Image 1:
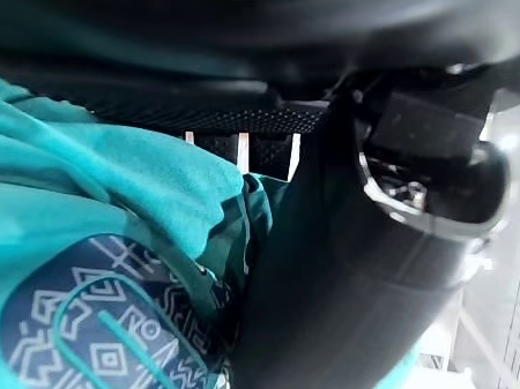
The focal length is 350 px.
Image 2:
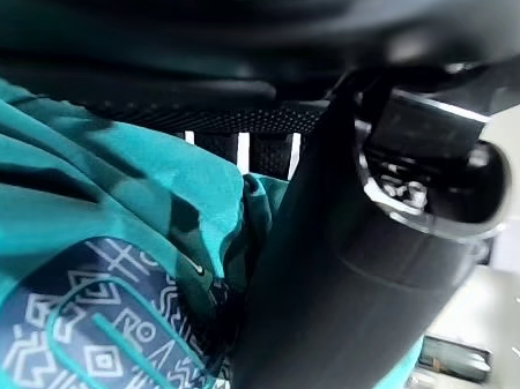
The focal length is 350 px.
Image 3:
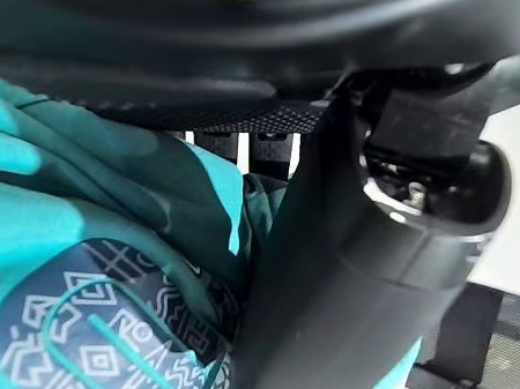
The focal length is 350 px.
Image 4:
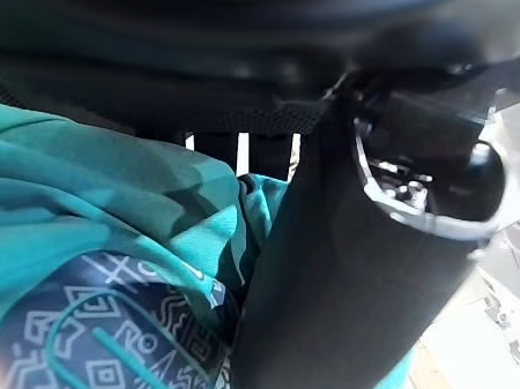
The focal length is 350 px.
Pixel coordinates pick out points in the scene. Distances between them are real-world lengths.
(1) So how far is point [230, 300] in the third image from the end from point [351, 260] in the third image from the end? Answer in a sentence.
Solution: The distance from point [230, 300] in the third image from the end to point [351, 260] in the third image from the end is 3.7 centimeters.
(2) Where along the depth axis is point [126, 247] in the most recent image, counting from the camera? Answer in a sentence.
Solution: The photo places point [126, 247] in the most recent image at a depth of 8.1 centimeters.
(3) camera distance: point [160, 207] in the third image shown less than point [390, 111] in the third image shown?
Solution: No.
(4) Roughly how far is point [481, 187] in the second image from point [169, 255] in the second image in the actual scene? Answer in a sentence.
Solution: Measured in 3D, the distance from point [481, 187] in the second image to point [169, 255] in the second image is 6.5 centimeters.
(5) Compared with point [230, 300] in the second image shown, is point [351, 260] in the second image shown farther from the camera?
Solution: No.
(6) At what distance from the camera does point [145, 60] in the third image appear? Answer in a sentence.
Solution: The depth of point [145, 60] in the third image is 5.2 centimeters.
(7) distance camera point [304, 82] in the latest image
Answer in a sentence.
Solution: Point [304, 82] in the latest image lies at roughly 6.4 centimeters from the camera.
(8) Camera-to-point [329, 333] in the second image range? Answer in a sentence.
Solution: The range from the camera to point [329, 333] in the second image is 7.1 centimeters.
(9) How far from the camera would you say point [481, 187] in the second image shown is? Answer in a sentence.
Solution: Measured from the camera, point [481, 187] in the second image shown is 6.9 centimeters away.
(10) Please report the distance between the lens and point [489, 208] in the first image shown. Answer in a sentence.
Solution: The photo places point [489, 208] in the first image shown at a depth of 6.1 centimeters.
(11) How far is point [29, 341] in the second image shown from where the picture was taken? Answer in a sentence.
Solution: The camera sees point [29, 341] in the second image shown at a depth of 7.3 centimeters.
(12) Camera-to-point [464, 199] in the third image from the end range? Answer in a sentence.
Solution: From where the picture was taken, point [464, 199] in the third image from the end is about 6.9 centimeters away.
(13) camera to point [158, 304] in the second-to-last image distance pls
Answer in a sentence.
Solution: Point [158, 304] in the second-to-last image is at a depth of 7.7 centimeters.
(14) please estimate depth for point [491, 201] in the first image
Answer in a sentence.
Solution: The estimated depth of point [491, 201] in the first image from the camera is 6.2 centimeters.
